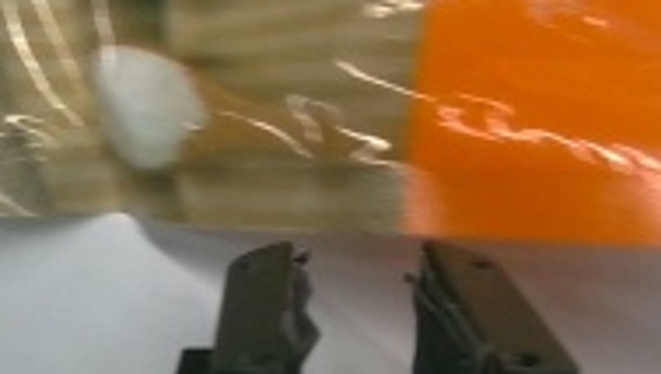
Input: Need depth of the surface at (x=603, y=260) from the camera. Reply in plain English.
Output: The distance between the lens and the surface at (x=603, y=260) is 14.1 centimeters.
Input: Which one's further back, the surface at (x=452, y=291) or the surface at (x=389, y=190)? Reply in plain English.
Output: Checking the surface at (x=452, y=291) against the surface at (x=389, y=190), the farther from the camera turns out to be the surface at (x=389, y=190).
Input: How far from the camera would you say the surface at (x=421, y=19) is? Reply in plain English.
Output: In this image, the depth of the surface at (x=421, y=19) is roughly 12.6 centimeters.
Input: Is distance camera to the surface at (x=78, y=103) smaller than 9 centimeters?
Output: no
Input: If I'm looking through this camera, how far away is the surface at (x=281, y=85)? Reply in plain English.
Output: The depth of the surface at (x=281, y=85) is 12.7 centimeters.
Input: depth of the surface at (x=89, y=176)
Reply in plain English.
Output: The surface at (x=89, y=176) sits 14.2 centimeters from the camera.
